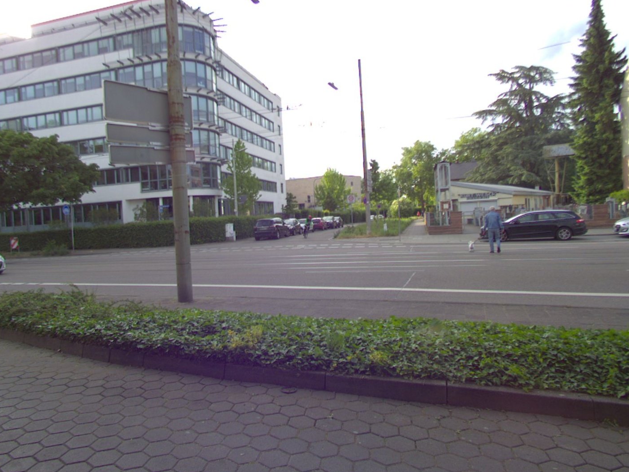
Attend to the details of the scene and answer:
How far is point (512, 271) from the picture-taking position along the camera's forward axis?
12411mm

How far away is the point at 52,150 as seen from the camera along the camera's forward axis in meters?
29.3

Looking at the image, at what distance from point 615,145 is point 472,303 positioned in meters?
39.9

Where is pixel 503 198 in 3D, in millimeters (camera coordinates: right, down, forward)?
(17016, -3373, 42225)

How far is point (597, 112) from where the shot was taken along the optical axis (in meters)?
40.1

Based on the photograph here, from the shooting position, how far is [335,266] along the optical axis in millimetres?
15301

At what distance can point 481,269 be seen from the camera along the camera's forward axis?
1280 centimetres

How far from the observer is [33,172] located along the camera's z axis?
3296 centimetres

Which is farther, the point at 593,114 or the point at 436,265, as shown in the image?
the point at 593,114

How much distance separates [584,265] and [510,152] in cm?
6358

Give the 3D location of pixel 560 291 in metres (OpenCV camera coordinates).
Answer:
(4.98, 1.09, 9.64)

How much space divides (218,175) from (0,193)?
1860cm

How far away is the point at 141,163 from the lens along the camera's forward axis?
8.69 metres

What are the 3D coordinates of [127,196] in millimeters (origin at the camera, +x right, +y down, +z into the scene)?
(-17853, -3626, 40911)

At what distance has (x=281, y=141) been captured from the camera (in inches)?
2891

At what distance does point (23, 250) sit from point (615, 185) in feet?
164

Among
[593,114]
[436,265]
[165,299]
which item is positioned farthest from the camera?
[593,114]

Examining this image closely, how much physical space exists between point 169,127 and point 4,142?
27.8 metres

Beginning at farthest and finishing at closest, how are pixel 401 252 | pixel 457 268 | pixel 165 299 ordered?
pixel 401 252 > pixel 457 268 > pixel 165 299

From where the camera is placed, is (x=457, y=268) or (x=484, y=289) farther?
(x=457, y=268)

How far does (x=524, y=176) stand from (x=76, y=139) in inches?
2295

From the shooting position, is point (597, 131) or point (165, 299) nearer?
point (165, 299)

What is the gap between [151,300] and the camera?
996 cm
